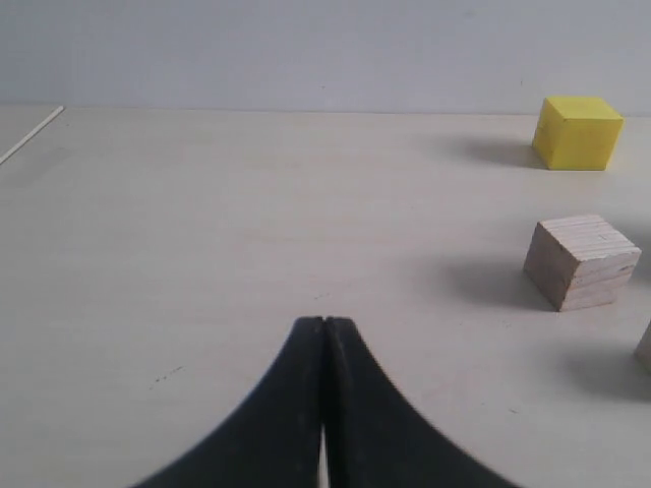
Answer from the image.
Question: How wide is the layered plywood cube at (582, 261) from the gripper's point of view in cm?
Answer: 7.5 cm

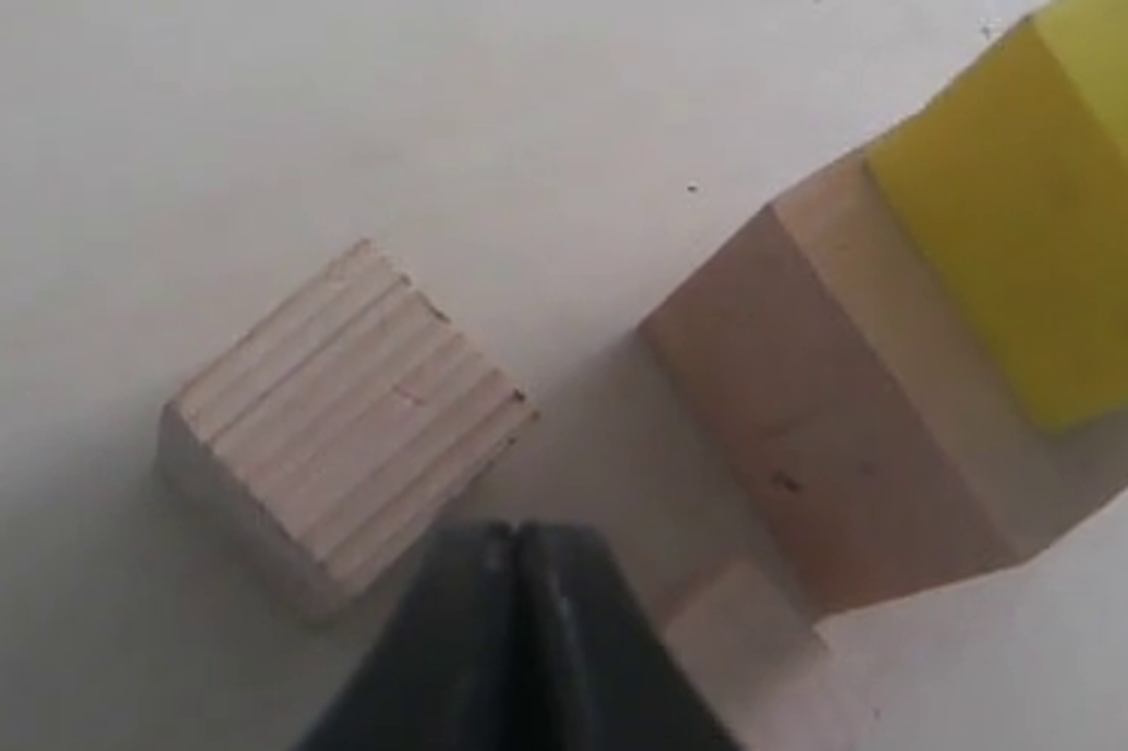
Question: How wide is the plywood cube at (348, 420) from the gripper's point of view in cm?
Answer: 5.7 cm

